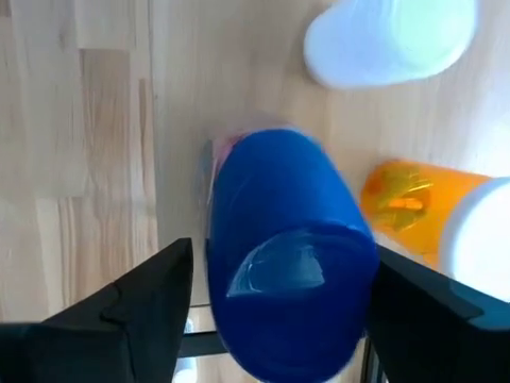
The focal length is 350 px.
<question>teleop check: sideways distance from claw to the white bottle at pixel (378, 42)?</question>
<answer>3.0 cm to the right</answer>
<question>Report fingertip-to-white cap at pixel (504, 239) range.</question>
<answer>about 7.7 cm</answer>
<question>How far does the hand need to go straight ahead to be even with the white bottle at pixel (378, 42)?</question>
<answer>about 1.6 cm</answer>
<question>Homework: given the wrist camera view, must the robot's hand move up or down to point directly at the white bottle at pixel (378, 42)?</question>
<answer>up</answer>
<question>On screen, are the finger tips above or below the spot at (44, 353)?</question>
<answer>above</answer>
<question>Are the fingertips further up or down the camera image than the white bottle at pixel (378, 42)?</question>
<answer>down</answer>
